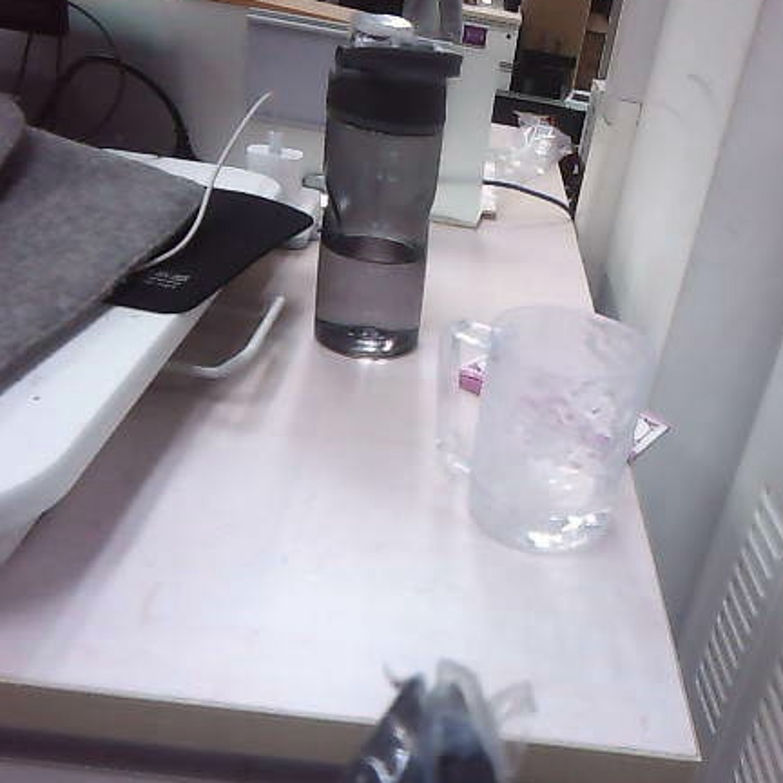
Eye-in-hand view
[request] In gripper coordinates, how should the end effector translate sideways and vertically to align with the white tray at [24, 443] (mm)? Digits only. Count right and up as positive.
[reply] [-177, -95]
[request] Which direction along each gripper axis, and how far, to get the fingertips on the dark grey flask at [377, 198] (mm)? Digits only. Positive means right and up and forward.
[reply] [-74, -68, 432]
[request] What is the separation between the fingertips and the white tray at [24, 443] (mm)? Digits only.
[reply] 283
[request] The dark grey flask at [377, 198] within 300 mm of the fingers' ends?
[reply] Nope
